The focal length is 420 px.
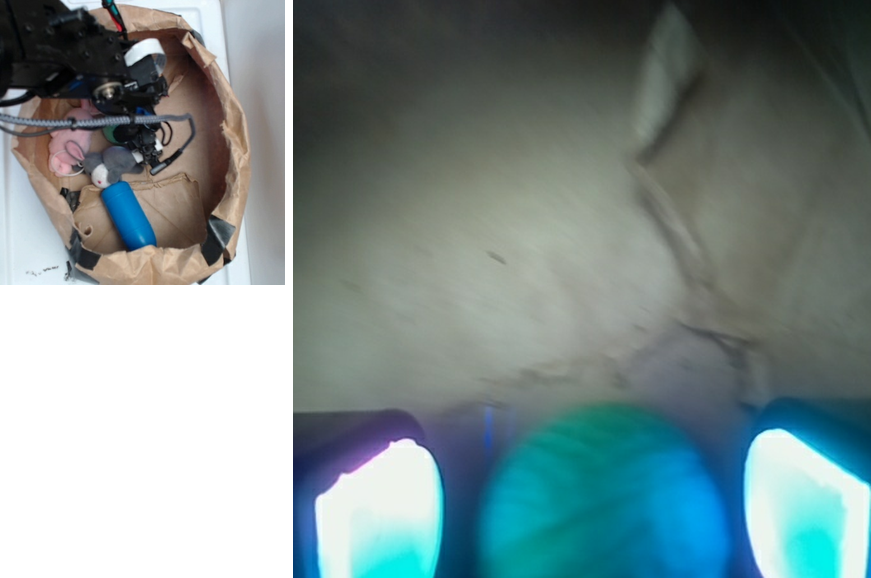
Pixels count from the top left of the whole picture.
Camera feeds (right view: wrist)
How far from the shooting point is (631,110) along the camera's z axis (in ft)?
0.333

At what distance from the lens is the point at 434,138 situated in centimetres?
10.2

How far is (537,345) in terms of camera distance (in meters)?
0.099

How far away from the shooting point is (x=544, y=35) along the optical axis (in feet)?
0.335

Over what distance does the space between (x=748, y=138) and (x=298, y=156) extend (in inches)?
4.41

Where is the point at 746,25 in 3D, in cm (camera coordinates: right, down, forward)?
(4.1, -6.5, 10.1)

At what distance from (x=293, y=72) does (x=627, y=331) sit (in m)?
0.109

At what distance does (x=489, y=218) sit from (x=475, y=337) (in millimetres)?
29

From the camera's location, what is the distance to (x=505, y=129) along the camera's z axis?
10.2cm

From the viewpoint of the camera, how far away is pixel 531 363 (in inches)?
3.88

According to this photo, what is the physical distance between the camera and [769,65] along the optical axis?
0.101 meters

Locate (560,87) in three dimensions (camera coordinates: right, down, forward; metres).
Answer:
(-0.005, -0.050, 0.102)

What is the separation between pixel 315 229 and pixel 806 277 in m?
0.119

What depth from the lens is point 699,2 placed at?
101 millimetres
